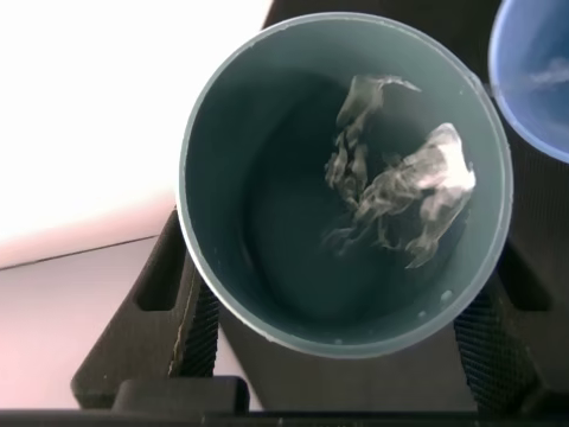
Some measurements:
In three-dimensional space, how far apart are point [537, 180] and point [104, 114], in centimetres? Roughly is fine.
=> 37 centimetres.
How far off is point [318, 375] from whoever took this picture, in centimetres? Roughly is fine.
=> 39 centimetres.
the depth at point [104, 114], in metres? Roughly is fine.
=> 0.37 metres.
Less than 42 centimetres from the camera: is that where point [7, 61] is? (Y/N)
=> Y.
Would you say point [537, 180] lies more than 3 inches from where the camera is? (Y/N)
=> Y.
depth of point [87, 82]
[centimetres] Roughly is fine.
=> 34 centimetres.
